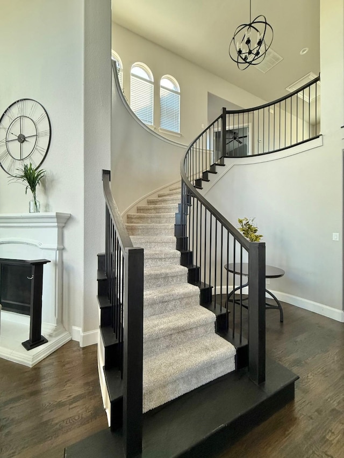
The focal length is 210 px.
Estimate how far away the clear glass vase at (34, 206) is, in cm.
258.6
